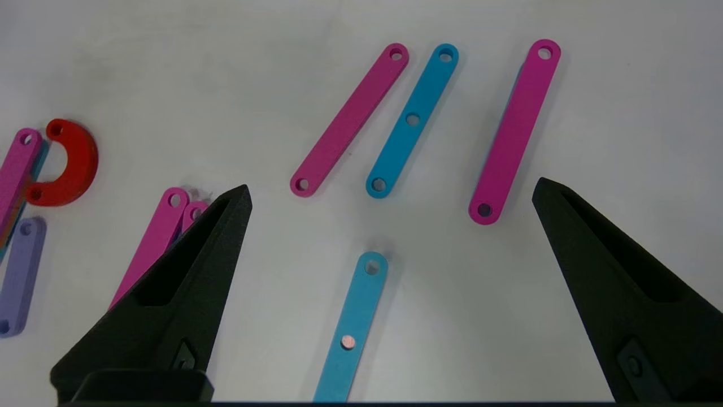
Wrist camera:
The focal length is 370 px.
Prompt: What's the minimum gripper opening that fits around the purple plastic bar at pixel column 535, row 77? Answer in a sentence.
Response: Side to side, the width of the purple plastic bar at pixel column 535, row 77 is about 0.8 in.

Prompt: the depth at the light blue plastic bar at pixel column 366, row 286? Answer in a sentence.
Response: The distance between the lens and the light blue plastic bar at pixel column 366, row 286 is 9.2 in.

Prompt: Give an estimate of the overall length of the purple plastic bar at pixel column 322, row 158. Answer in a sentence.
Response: The object referred to as the purple plastic bar at pixel column 322, row 158 is roughly 5.0 in long.

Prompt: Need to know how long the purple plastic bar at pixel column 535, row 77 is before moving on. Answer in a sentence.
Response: The real-world length of the purple plastic bar at pixel column 535, row 77 comes to approximately 5.1 in.

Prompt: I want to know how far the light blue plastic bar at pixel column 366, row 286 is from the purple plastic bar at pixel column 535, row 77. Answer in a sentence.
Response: The light blue plastic bar at pixel column 366, row 286 and the purple plastic bar at pixel column 535, row 77 sit about 6.8 in from each other.

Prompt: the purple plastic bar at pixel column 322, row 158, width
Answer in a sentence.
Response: The width of the purple plastic bar at pixel column 322, row 158 is 0.8 in.

